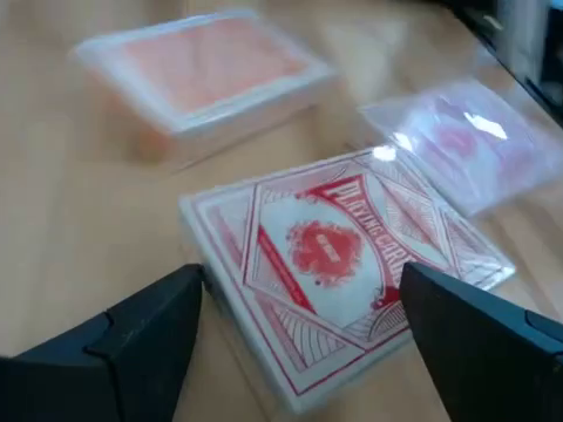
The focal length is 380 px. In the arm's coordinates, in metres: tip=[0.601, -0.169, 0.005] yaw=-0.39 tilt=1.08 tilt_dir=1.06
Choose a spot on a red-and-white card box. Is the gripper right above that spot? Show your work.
Red-and-white card box: pixel (336, 264)
Where the gripper would land: (308, 280)
Error right in the image ~ 0.006 m
Error up in the image ~ 0.002 m
Image right, in the arm's axes = (cos(yaw), sin(yaw)) = (cos(-0.39), sin(-0.39)) = (0.925, -0.380)
Image up, in the arm's axes = (-sin(yaw), cos(yaw)) = (0.380, 0.925)
Move = error right * image right + error up * image up = 0.006 * (0.925, -0.380) + 0.002 * (0.380, 0.925) = (0.006, 0.000) m
Goal = tip + move = (0.601, -0.169) + (0.006, 0.000) = (0.607, -0.169) m
Distance to move = sqrt(0.006**2 + 0.000**2) = 0.006 m
Lined up (within 0.02 m)? 0.006 < 0.02, so yes
